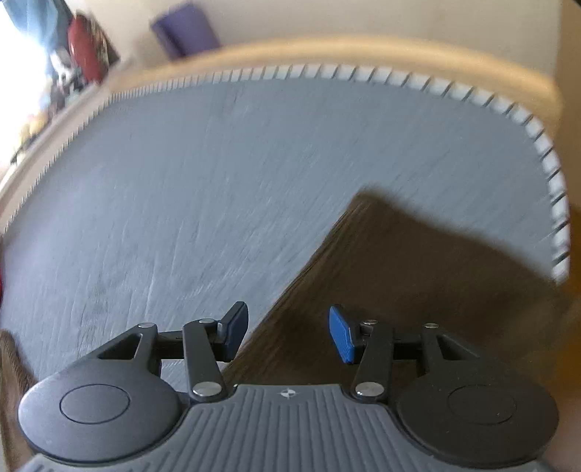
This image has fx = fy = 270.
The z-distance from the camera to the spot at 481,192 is 0.20 m.
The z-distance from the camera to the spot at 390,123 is 0.28 m.
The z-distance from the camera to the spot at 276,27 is 0.71 m.
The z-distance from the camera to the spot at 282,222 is 0.25 m.
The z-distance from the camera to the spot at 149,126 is 0.54 m.
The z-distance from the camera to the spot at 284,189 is 0.27 m.
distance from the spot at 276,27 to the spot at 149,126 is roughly 0.53 m
